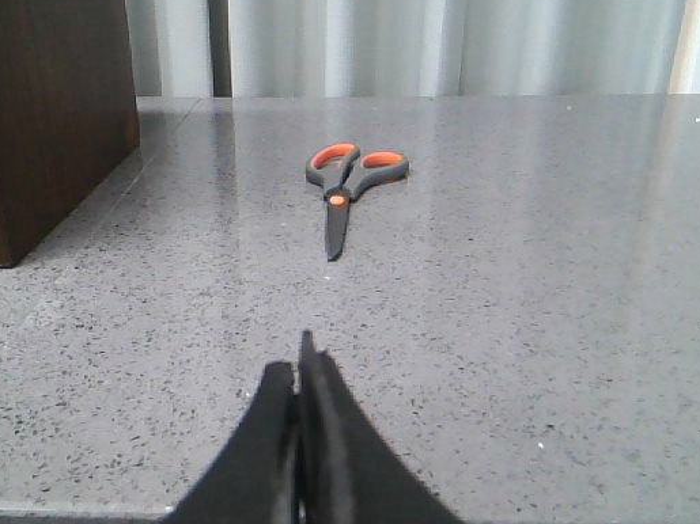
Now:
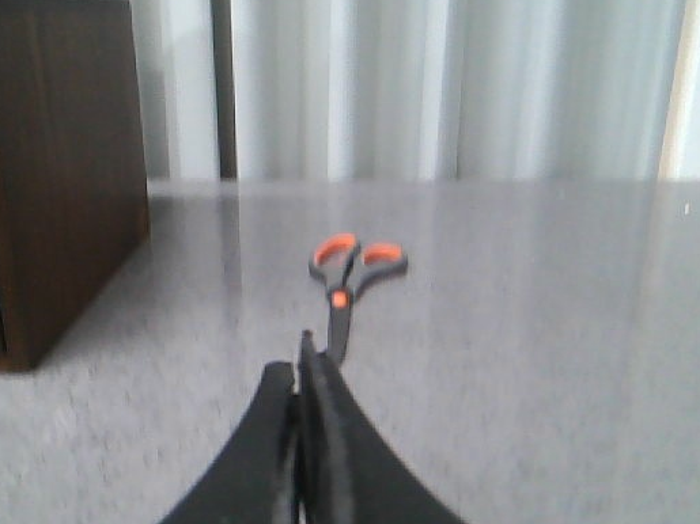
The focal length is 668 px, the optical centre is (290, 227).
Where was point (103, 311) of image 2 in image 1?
[91, 212]
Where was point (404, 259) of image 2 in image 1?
[405, 164]
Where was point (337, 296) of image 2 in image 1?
[335, 199]
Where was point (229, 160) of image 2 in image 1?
[222, 79]
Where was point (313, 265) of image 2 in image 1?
[310, 170]
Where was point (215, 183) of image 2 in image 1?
[208, 99]
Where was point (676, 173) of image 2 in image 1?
[687, 85]
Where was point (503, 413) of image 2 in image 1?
[507, 299]
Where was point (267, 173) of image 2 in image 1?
[262, 89]
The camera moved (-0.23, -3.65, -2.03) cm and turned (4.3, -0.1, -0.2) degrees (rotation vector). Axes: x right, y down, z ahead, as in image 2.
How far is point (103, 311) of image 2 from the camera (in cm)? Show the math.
In image 1: (91, 212)
Lens distortion: small
Corrected for the turn = (91, 212) rotated by (-4.3, 0.1, 0.2) degrees = (92, 261)
Shift in y = 261 - 311 = -50 px
Pixels from centre = 261 - 227 = 34 px
Depth = (focal length * move down - pixels from centre * move ahead) / shift = (668 * (-3.65) - 34 * (-2.03)) / (-50) = (-2438.2 - (-69.02)) / (-50) = -2369.18 / (-50) = 47.4 cm
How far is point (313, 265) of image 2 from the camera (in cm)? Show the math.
In image 1: (310, 170)
Lens distortion: small
Corrected for the turn = (310, 170) rotated by (-4.3, 0.1, 0.2) degrees = (311, 220)
Shift in y = 220 - 265 = -45 px
Pixels from centre = 220 - 227 = -7 px
Depth = (focal length * move down - pixels from centre * move ahead) / shift = (668 * (-3.65) - (-7) * (-2.03)) / (-45) = (-2438.2 - 14.21) / (-45) = -2452.41 / (-45) = 54.5 cm
